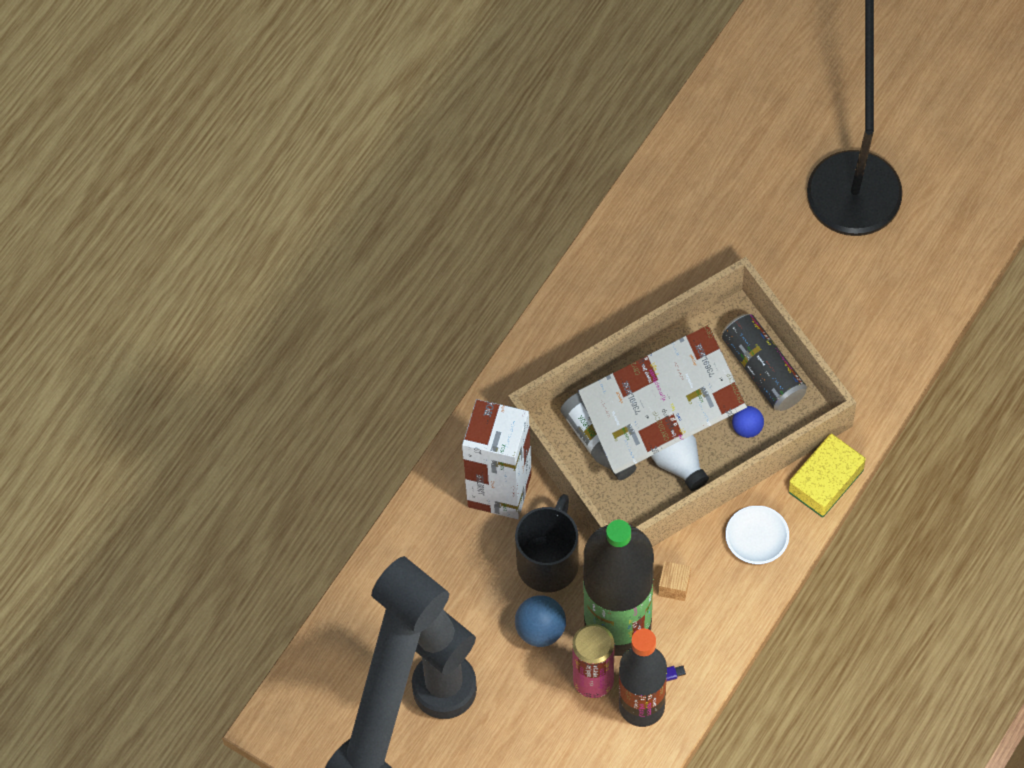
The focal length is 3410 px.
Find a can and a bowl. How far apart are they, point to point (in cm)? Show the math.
Can: at (593, 661), depth ≈ 429.4 cm
Bowl: at (757, 534), depth ≈ 450.2 cm
Offset across the image ≈ 26.8 cm
Depth offset = 450.2 - 429.4 = 20.8 cm
Straight-line distance = √(offset across the image² + depth offset²) = √(26.8² + 20.8²) = 33.9 cm
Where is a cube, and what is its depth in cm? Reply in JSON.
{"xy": [674, 581], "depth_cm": 444.2}
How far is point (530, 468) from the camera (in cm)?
452.4
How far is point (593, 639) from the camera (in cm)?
430.4
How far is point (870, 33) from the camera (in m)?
4.452
